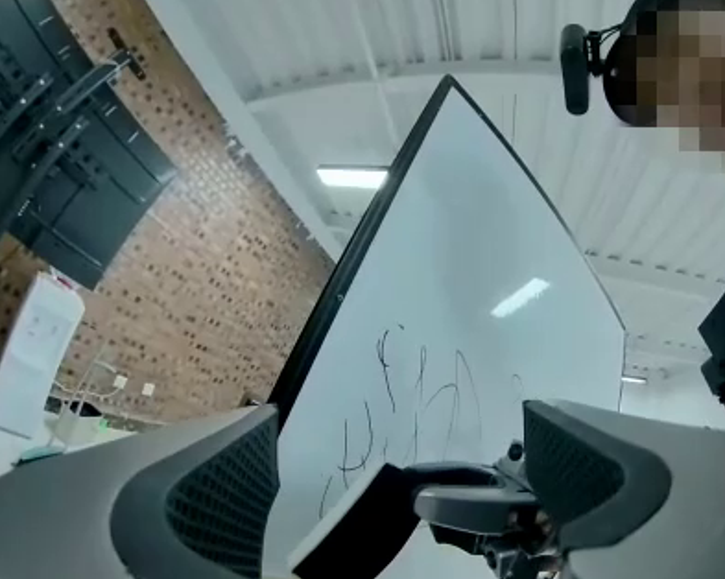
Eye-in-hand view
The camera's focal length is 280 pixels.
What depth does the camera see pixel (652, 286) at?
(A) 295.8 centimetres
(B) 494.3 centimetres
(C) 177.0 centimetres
(C) 177.0 centimetres
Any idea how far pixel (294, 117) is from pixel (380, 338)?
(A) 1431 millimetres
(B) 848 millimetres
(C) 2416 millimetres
(C) 2416 millimetres
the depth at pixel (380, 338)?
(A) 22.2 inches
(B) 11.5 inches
(B) 11.5 inches
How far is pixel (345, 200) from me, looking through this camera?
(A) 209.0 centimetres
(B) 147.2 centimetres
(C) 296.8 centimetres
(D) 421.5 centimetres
(C) 296.8 centimetres
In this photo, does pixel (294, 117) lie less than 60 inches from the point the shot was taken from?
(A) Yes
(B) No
(B) No
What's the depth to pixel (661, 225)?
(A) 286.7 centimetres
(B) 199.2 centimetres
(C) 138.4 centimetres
(C) 138.4 centimetres
